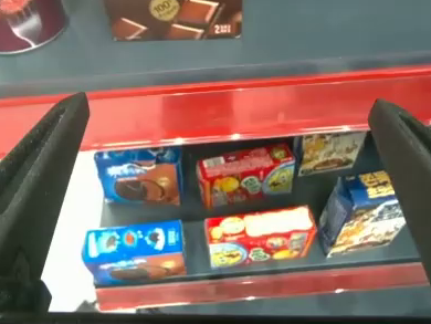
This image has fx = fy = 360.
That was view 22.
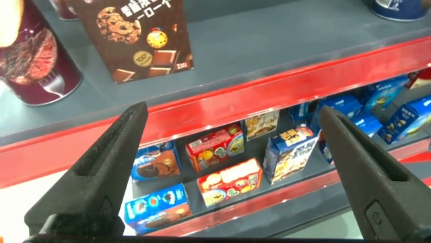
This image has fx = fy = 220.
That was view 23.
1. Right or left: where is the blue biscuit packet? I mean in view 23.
right
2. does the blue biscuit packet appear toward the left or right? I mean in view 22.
left
